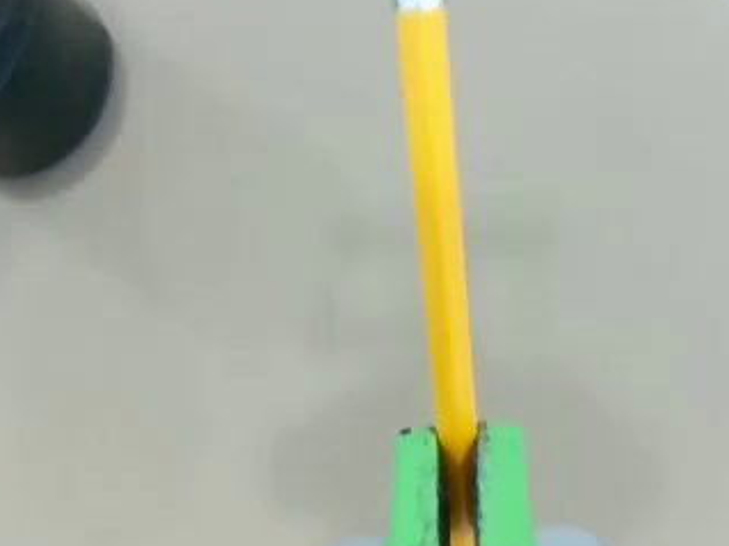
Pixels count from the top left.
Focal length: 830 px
What's the range from the camera to pixel 266,76? (Unit: centimetres) Round it. Format: JSON
=> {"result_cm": 31}
Report the depth value at pixel 629,140. (Unit: centimetres) Round it. Format: JSON
=> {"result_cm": 31}
What's the camera's distance to pixel 291,391? (Unit: centimetres) Round it. Format: JSON
=> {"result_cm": 31}
What distance is pixel 90,323 from the camera at? (Unit: centimetres) Round it. Format: JSON
=> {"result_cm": 31}
For this image, determine the depth of pixel 259,44. (Unit: centimetres) Round it. Format: JSON
=> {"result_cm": 31}
What's the depth of pixel 705,90 in this frame? (Unit: centimetres) Round it. Format: JSON
=> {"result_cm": 31}
How far off is pixel 90,323 from pixel 705,90? (Unit: centimetres) Round it. Format: JSON
=> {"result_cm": 26}
Need depth of pixel 277,359 from the camera. (Unit: centimetres) Round it. Format: JSON
=> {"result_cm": 31}
